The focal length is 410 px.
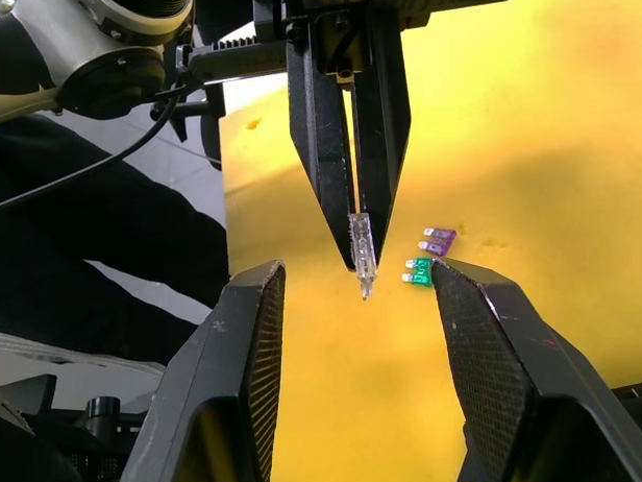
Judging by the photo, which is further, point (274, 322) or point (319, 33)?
point (319, 33)

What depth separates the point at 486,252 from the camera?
24.0 cm

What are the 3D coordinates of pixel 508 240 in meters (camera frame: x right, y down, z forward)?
(0.110, 0.000, 0.238)

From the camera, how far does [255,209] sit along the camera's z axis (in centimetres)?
34.3

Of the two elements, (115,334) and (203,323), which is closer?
(203,323)

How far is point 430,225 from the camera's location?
265 millimetres

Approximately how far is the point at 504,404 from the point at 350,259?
0.051m

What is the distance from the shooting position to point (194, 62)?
6.08 inches

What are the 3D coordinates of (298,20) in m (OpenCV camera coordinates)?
(-0.007, -0.066, 0.120)

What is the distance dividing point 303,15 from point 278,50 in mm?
26

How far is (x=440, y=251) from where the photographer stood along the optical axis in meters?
0.248

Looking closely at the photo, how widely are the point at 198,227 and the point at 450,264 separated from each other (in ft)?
2.786

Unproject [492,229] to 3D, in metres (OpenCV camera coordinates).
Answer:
(0.105, -0.007, 0.247)

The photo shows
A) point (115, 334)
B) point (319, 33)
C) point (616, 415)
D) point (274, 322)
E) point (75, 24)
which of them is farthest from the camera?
point (115, 334)

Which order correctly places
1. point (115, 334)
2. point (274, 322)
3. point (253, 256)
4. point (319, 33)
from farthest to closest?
point (115, 334), point (253, 256), point (319, 33), point (274, 322)

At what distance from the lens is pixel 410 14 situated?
0.129 m

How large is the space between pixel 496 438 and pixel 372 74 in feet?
0.317

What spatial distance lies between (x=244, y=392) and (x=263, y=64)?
0.128m

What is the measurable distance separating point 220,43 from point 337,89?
0.062 meters

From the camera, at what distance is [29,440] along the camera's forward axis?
24.1 centimetres

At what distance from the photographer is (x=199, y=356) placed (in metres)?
0.065

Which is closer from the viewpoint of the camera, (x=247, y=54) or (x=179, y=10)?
(x=247, y=54)

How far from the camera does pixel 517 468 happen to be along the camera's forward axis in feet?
0.209
